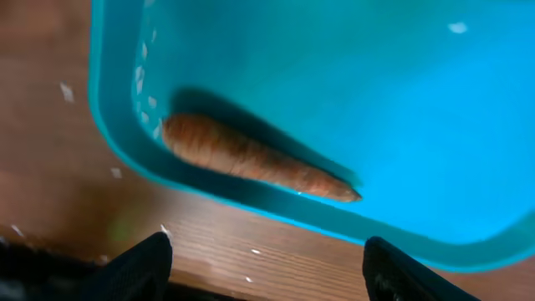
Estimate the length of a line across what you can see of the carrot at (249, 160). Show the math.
Real size ≈ 11.9 cm
Edge pixels: (162, 125), (351, 201)
Size in pixels = √((351 - 162)² + (201 - 125)²) = 204 px
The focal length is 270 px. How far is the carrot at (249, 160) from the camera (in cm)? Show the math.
Depth = focal length · real size / size in pixels = 270 · 11.9 / 204 = 15.8 cm
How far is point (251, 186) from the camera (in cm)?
17.9
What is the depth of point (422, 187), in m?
0.18
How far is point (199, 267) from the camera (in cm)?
23.5
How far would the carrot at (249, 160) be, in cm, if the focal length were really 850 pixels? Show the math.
Depth = focal length · real size / size in pixels = 850 · 11.9 / 204 = 49.6 cm
